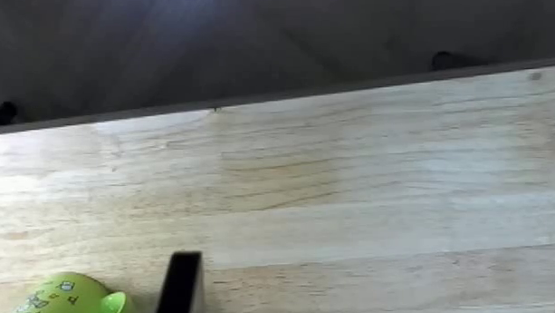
which one is more distant the surface at (4,103) or the table seen at (385,214)
Tell me briefly.
Farther: the surface at (4,103)

I'm trying to figure out if the surface at (406,290) or the surface at (131,92) is closer to the camera. Which? Tell me briefly.
It looks like the surface at (406,290) is nearer.

Relative to the camera, is the surface at (164,99) farther off than the surface at (167,289)?
yes

